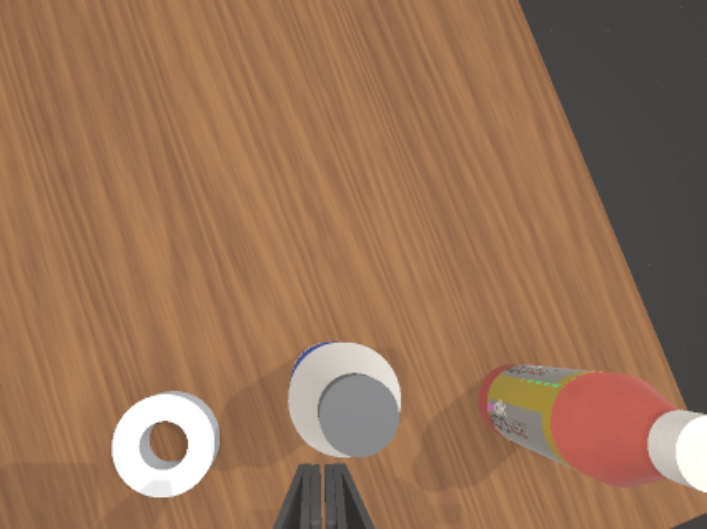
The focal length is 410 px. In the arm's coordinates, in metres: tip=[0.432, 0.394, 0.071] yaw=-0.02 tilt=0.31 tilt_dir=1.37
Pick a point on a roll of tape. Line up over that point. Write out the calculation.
Roll of tape: pixel (142, 456)
Spot straight below the gripper: (311, 424)
Offset right in the picture: about -0.109 m
Offset up in the picture: about -0.037 m
Picture right, in the arm's axes = (cos(yaw), sin(yaw)) = (cos(-0.02), sin(-0.02)) = (1.000, -0.020)
Picture up, in the arm's axes = (-sin(yaw), cos(yaw)) = (0.020, 1.000)
Move = offset right * picture right + offset up * picture up = -0.109 * (1.000, -0.020) + (-0.037) * (0.020, 1.000) = (-0.110, -0.035) m
Goal = tip + move = (0.432, 0.394) + (-0.110, -0.035) = (0.322, 0.359) m
Distance to move = sqrt((-0.110)^2 + (-0.035)^2) = 0.115 m
Lined up before the move (within 0.02 m)? 0.115 >= 0.02, so no
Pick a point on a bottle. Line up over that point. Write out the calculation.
Bottle: pixel (346, 401)
Spot straight below the gripper: (311, 424)
Offset right in the picture: about 0.013 m
Offset up in the picture: about 0.014 m
Picture right, in the arm's axes = (cos(yaw), sin(yaw)) = (cos(-0.02), sin(-0.02)) = (1.000, -0.020)
Picture up, in the arm's axes = (-sin(yaw), cos(yaw)) = (0.020, 1.000)
Move = offset right * picture right + offset up * picture up = 0.013 * (1.000, -0.020) + 0.014 * (0.020, 1.000) = (0.013, 0.014) m
Goal = tip + move = (0.432, 0.394) + (0.013, 0.014) = (0.445, 0.408) m
Distance to move = sqrt(0.013^2 + 0.014^2) = 0.019 m
Lined up before the move (within 0.02 m)? 0.019 < 0.02, so yes
